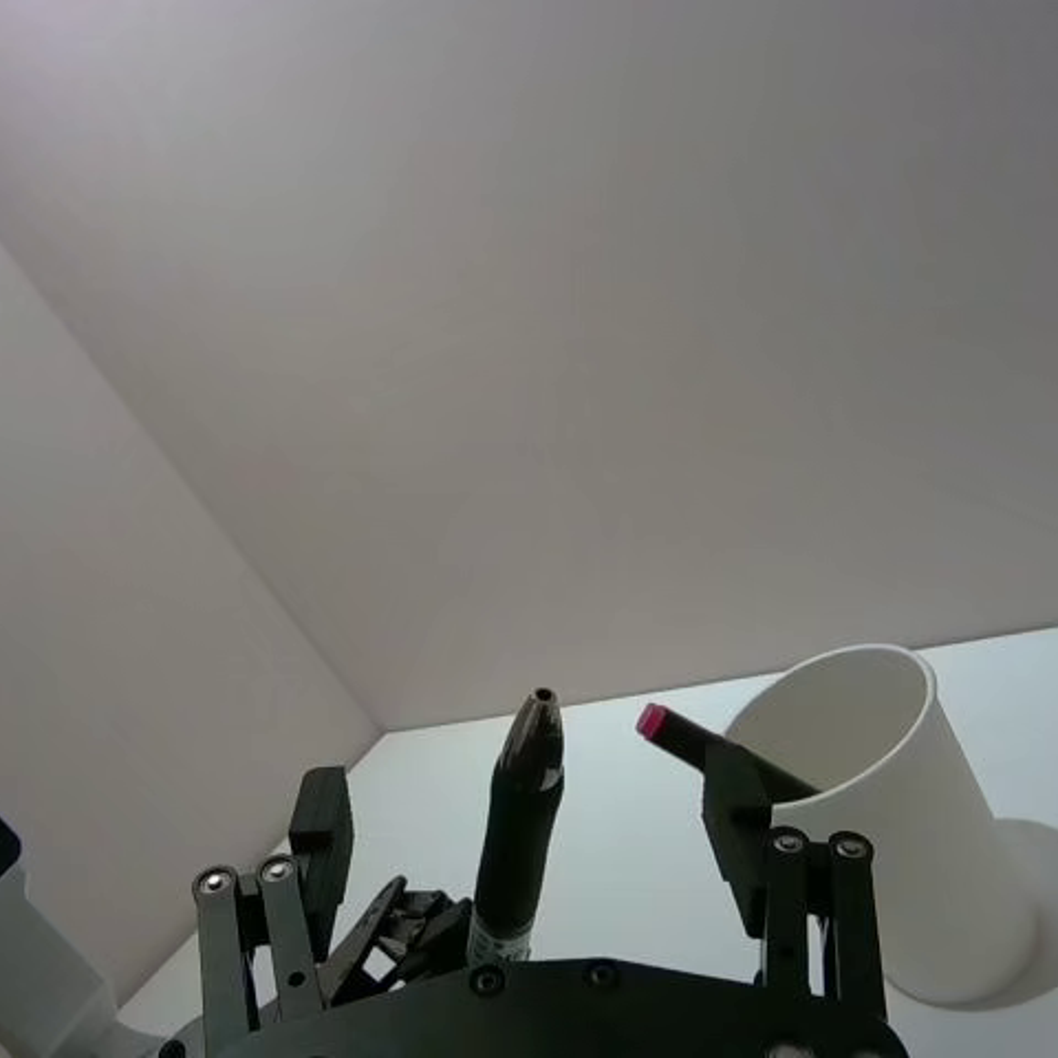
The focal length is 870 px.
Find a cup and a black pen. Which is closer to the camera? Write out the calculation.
Cup: at (851, 721), depth ≈ 35.5 cm
Black pen: at (527, 776), depth ≈ 13.4 cm
Depths: 13.4 < 35.5
Answer: black pen
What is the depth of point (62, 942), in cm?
27.7
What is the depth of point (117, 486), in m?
0.811
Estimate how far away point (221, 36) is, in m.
0.549
